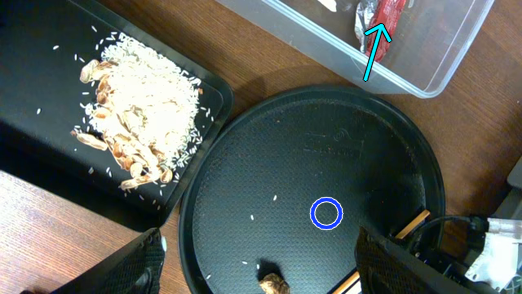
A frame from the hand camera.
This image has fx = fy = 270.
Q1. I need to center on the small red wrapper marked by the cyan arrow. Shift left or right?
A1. Right

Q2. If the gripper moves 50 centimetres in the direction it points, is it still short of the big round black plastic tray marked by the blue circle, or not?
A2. No

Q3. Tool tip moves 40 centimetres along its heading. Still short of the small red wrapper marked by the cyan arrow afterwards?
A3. No

